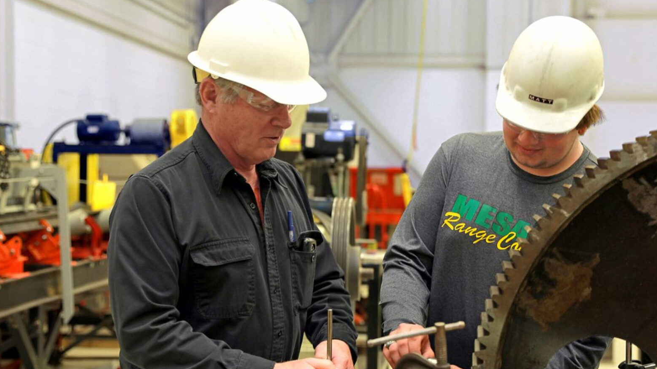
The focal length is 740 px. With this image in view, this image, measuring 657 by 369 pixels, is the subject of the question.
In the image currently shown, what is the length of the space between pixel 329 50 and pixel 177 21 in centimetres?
209

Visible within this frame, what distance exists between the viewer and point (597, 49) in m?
1.25

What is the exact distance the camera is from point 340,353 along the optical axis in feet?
4.41

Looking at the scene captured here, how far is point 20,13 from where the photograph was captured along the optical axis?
544cm

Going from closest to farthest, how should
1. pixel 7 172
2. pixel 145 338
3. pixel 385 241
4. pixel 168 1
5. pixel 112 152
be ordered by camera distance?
pixel 145 338
pixel 7 172
pixel 112 152
pixel 385 241
pixel 168 1

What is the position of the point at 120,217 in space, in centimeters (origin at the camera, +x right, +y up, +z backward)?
(-33, -5, -117)

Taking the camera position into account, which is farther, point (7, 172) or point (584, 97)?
point (7, 172)

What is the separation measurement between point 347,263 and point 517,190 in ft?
5.08

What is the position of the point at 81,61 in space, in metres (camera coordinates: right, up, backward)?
(-2.12, 1.05, -6.35)

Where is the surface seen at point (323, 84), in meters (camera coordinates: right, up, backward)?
(-0.06, 1.31, -9.64)

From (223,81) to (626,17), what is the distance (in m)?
8.51

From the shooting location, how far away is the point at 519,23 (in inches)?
352

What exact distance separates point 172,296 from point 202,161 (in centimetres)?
26

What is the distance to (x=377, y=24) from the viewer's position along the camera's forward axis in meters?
9.57

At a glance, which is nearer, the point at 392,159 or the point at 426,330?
the point at 426,330

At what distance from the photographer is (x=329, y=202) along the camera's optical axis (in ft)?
13.3

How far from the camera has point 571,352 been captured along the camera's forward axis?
1.19 meters

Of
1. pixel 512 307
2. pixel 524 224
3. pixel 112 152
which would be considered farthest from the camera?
pixel 112 152

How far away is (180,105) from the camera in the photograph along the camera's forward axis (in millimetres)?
8687

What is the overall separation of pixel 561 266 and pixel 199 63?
28.4 inches

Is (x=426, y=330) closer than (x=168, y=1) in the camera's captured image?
Yes

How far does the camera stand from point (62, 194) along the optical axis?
141 inches

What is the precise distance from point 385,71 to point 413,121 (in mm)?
750
